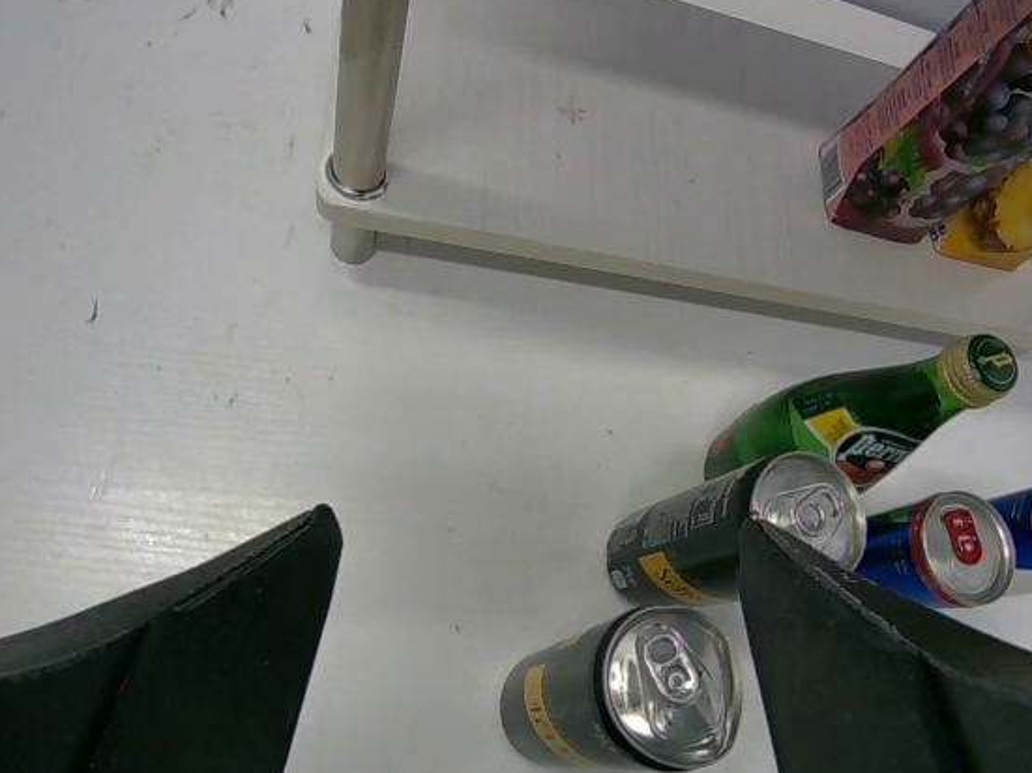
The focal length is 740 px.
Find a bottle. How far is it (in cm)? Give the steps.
Position in the image: (864, 420)
Opposite edges: (848, 373), (877, 480)
Apparent size = √((877 − 848)² + (480 − 373)²) = 111 px
True size ≈ 5.3 cm
Distance = focal length × true size ÷ apparent size = 740 × 5.3 ÷ 111 = 35.3 cm
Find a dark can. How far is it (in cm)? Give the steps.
Position in the image: (639, 691)
Opposite edges: (620, 616), (620, 766)
Apparent size = 766 − 616 = 150 px
True size ≈ 5.1 cm
Distance = focal length × true size ÷ apparent size = 740 × 5.1 ÷ 150 = 25.2 cm
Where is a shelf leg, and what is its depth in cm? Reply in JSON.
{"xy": [366, 47], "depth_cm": 27.5}
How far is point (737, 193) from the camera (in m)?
0.431
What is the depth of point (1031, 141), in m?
0.361
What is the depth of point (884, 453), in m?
0.337
